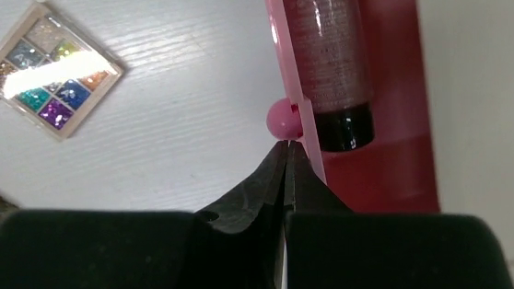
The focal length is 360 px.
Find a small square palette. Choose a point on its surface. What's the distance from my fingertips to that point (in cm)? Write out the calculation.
Where the fingertips would meet: pixel (288, 150), depth: about 14.9 cm
Small square palette: pixel (56, 75), depth: about 25.2 cm
Ahead = object depth - fingertip depth = 25.2 - 14.9 = 10.3 cm
Right of the fingertips: about -16.8 cm
Down from the fingertips: about -4.0 cm
Total distance = sqrt(ahead^2 + right^2 + down^2) = sqrt(10.3^2 + (-16.8)^2 + (-4.0)^2) = 20.1 cm
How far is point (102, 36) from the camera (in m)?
0.252
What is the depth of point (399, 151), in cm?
25.0
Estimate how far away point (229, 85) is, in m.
0.271
